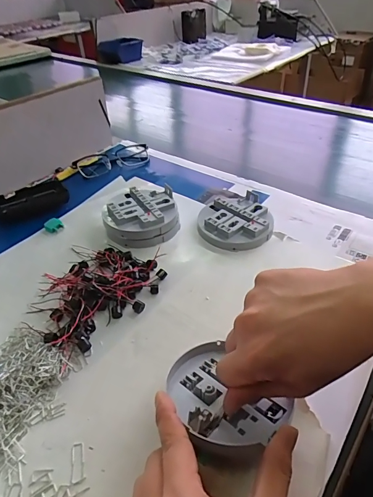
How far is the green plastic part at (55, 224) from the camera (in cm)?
51.2
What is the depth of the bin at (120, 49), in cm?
128.1
